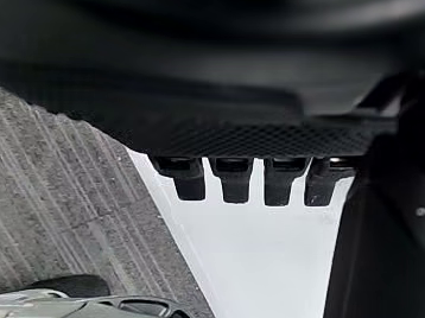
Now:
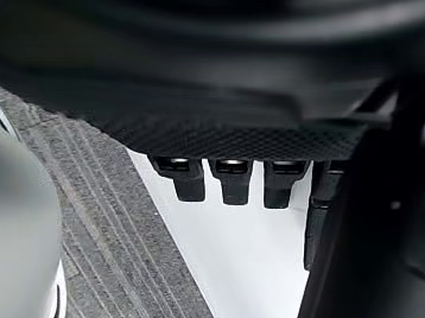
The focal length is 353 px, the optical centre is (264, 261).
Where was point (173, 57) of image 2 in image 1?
on the gripper
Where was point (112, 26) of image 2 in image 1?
on the gripper
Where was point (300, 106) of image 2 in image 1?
on the gripper
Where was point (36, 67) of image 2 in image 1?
on the gripper
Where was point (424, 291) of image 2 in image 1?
on the gripper
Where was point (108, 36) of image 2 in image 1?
on the gripper
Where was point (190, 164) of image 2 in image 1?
on the gripper
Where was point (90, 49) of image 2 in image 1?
on the gripper
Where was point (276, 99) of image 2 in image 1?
on the gripper
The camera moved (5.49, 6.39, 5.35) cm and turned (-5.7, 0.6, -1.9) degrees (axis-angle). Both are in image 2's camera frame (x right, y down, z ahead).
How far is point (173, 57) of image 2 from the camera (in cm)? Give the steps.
Match in image 1: it moves with the camera, so can't triangulate
Depth ≈ 4.4 cm
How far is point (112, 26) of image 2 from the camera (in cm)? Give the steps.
Match in image 1: it moves with the camera, so can't triangulate
Depth ≈ 4.1 cm
